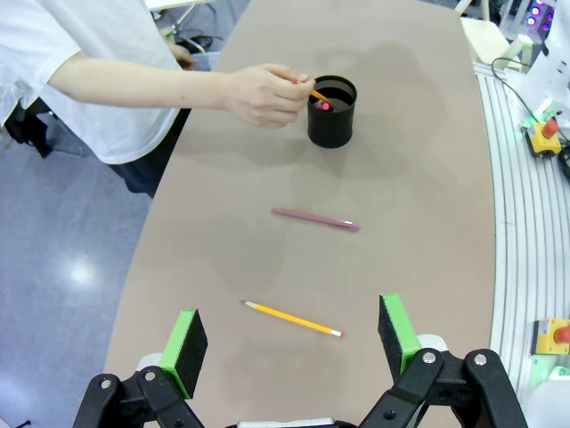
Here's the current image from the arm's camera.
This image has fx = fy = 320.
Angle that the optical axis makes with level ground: 67 deg
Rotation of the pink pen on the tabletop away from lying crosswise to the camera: 15 deg
